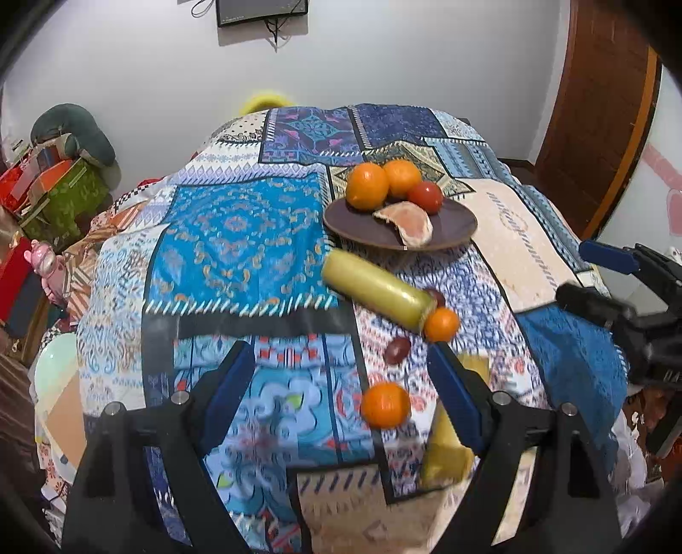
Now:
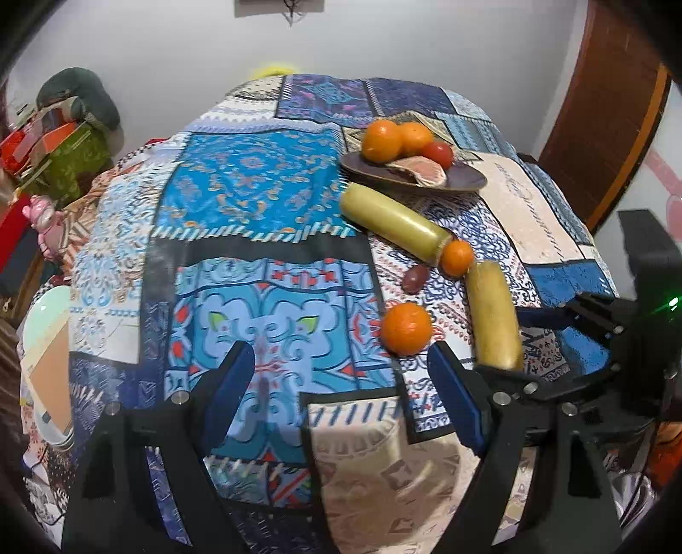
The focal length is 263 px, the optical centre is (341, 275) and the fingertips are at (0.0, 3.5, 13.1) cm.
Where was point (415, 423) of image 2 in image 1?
[393, 488]
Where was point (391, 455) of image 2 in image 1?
[370, 515]
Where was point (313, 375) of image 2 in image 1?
[299, 450]
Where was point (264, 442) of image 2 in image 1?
[262, 501]
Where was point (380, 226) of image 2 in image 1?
[363, 296]
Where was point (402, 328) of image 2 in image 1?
[381, 407]
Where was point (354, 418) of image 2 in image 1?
[336, 485]
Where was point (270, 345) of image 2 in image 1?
[260, 425]
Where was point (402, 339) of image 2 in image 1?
[381, 416]
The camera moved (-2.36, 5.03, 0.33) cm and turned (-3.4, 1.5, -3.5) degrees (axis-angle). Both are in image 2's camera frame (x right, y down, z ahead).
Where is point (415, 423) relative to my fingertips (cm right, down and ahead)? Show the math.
In image 1: (393, 488)
Lens distortion: large, but it has little effect on this depth
With the camera's turn undone = (393, 488) rotated by (3.4, -1.5, 3.5) degrees = (372, 465)
Shift in x = 372 - 415 = -43 px
Pixels from centre = 372 - 341 = 31 px
Depth = (focal length · move right - pixels from centre · move ahead) / shift = (263 · (-2.36) - 31 · 0.33) / (-43) = (-620.68 - 10.23) / (-43) = -630.91 / (-43) = 14.7 cm
Right of the camera ≈ 4.8 cm
Down from the camera ≈ 9.7 cm
From the fingertips = (right, down, depth) - fingertips = (4.8, 9.7, 14.7) - (0.0, 3.5, 13.1) = (4.8, 6.2, 1.6) cm
Between the fingers? no
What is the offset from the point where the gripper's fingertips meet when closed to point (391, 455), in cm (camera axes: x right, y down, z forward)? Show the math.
In image 1: (370, 515)
Lens distortion: too large to triangulate
Estimated depth ≈ 12.9 cm
Right of the camera ≈ 3.0 cm
Down from the camera ≈ 10.9 cm
From the fingertips = (right, down, depth) - fingertips = (3.0, 10.9, 12.9) - (0.0, 3.5, 13.1) = (3.0, 7.4, -0.2) cm
Between the fingers? no
